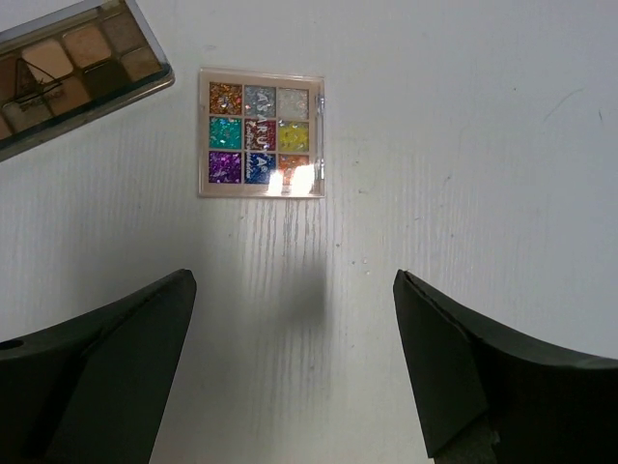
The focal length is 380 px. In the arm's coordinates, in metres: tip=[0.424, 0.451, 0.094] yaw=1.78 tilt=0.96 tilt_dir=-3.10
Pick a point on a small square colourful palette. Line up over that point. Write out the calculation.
Small square colourful palette: pixel (260, 132)
Where the gripper would land: (270, 273)
Offset right in the image ≈ -0.008 m
Offset up in the image ≈ 0.079 m
Image right, in the arm's axes = (cos(yaw), sin(yaw)) = (cos(1.78), sin(1.78)) = (-0.208, 0.978)
Image up, in the arm's axes = (-sin(yaw), cos(yaw)) = (-0.978, -0.208)
Move = offset right × image right + offset up × image up = -0.008 × (-0.208, 0.978) + 0.079 × (-0.978, -0.208) = (-0.076, -0.024) m
Target = tip + move = (0.424, 0.451) + (-0.076, -0.024) = (0.348, 0.427) m
Length of the move = √((-0.076)² + (-0.024)²) = 0.080 m
Already lined up (within 0.02 m)? 0.080 ≥ 0.02, so no
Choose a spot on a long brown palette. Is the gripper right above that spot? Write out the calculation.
Long brown palette: pixel (72, 68)
Where the gripper would land: (270, 273)
Offset right in the image ≈ -0.105 m
Offset up in the image ≈ 0.106 m
Image right, in the arm's axes = (cos(yaw), sin(yaw)) = (cos(1.78), sin(1.78)) = (-0.208, 0.978)
Image up, in the arm's axes = (-sin(yaw), cos(yaw)) = (-0.978, -0.208)
Move = offset right × image right + offset up × image up = -0.105 × (-0.208, 0.978) + 0.106 × (-0.978, -0.208) = (-0.082, -0.125) m
Target = tip + move = (0.424, 0.451) + (-0.082, -0.125) = (0.342, 0.326) m
Length of the move = √((-0.082)² + (-0.125)²) = 0.149 m
Lined up (within 0.02 m)? 0.149 ≥ 0.02, so no
